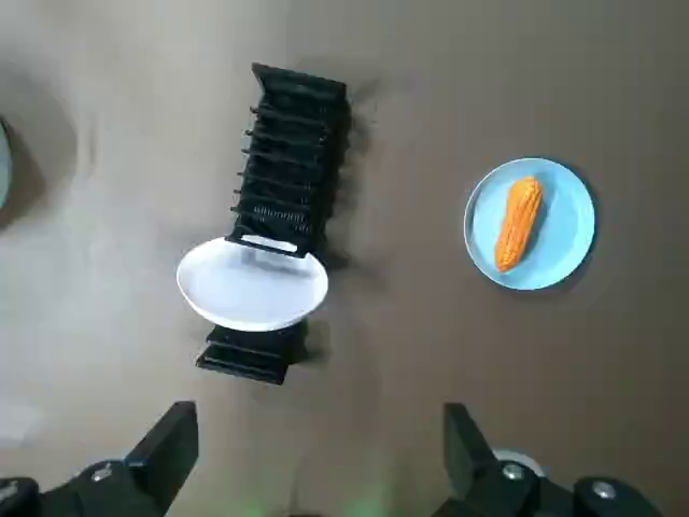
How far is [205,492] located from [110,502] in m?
0.678

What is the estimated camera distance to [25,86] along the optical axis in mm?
585

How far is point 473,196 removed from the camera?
0.587 m

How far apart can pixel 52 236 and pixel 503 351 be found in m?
0.691

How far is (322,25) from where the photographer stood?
57.1cm

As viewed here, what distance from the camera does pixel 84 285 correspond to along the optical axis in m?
0.618

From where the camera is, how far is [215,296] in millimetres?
491

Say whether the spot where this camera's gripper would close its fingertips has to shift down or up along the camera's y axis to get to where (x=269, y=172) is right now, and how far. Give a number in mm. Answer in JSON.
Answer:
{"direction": "up", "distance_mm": 172}

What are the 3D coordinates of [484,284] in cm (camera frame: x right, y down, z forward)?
(20.4, 3.6, 61.0)

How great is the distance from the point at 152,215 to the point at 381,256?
1.112ft

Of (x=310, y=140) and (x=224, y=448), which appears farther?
(x=224, y=448)

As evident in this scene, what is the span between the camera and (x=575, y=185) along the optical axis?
580mm

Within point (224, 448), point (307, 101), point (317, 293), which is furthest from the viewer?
point (224, 448)

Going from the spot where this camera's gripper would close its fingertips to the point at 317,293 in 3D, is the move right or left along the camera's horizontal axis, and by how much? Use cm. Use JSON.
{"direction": "left", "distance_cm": 2.7}

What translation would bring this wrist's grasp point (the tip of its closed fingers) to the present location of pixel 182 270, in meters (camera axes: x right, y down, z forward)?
(-0.189, -0.042, 0.346)

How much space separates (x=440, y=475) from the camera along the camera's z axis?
0.647 meters

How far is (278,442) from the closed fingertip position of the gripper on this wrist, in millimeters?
546

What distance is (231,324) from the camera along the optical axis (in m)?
0.452

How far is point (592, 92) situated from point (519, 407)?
469 mm

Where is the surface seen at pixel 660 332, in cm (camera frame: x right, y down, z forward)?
(46.8, 10.7, 61.5)

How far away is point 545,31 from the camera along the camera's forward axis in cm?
56.8

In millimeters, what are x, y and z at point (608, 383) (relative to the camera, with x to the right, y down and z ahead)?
(398, 187, 625)

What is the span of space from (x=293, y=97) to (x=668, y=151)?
0.529m

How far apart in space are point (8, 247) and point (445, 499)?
76.8 cm

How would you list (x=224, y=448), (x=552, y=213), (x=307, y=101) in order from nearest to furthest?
1. (x=307, y=101)
2. (x=552, y=213)
3. (x=224, y=448)

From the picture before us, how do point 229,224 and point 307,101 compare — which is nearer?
point 307,101

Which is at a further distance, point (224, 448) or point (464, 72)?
point (224, 448)
